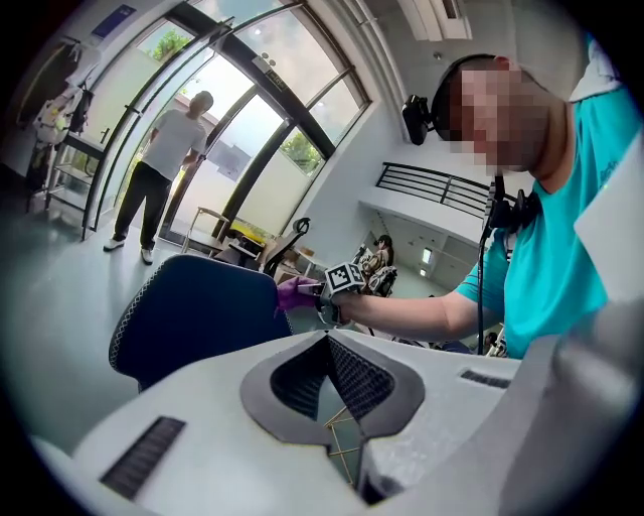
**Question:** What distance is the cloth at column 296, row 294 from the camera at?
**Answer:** 45.5 cm.

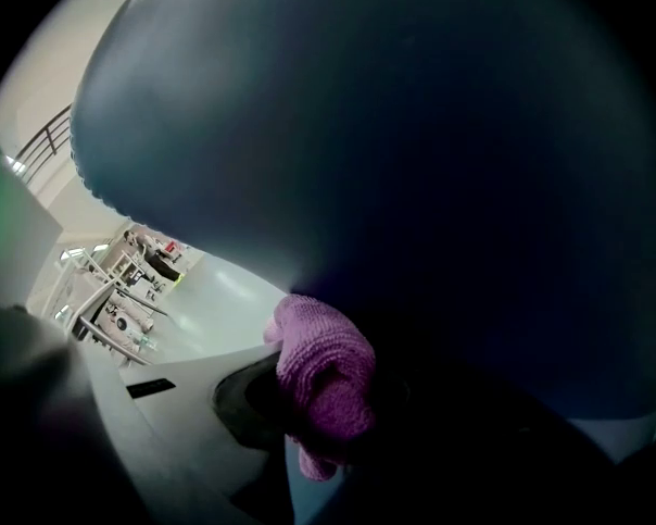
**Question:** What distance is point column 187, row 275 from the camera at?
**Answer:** 222.1 cm.

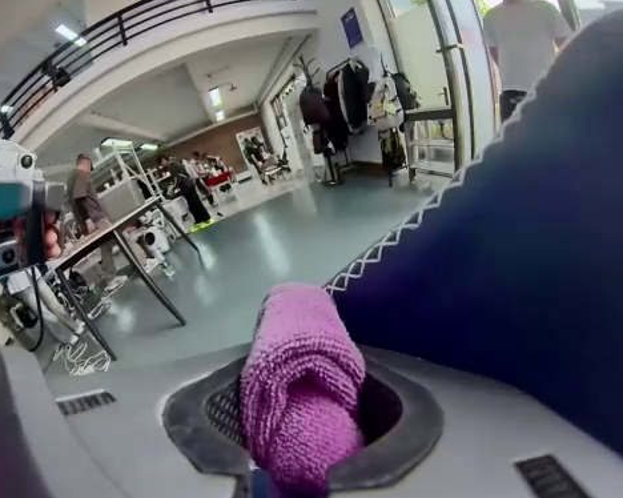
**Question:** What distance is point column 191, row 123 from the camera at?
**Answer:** 456.4 cm.

